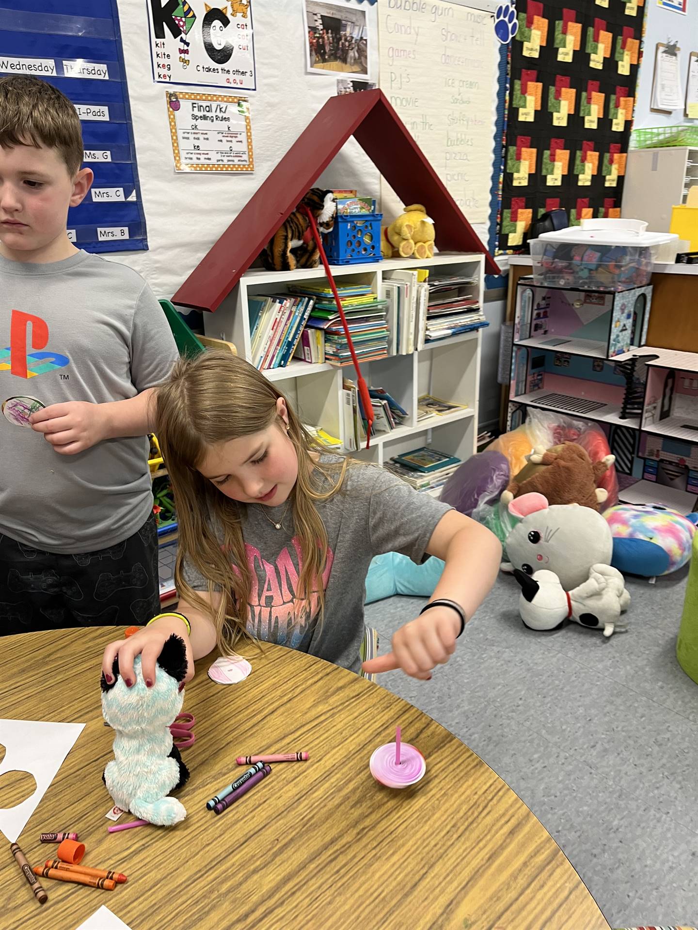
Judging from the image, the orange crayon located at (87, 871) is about 0.09 m long.
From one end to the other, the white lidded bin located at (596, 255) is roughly 0.41 m.
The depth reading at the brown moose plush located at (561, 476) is 2.23 m.
